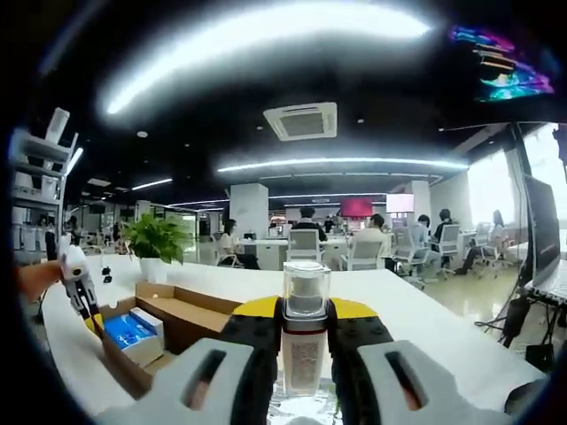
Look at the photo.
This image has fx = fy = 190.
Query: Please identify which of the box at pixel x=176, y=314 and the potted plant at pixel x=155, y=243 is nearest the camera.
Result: box
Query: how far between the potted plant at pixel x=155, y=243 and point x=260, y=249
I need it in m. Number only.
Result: 2.80
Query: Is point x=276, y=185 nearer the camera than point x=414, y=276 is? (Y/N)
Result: N
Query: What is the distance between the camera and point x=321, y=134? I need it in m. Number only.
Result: 2.77
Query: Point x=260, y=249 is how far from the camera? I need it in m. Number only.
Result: 3.40
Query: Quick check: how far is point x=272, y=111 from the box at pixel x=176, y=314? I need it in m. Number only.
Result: 2.42
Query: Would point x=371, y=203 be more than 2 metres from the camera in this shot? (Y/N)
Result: Y
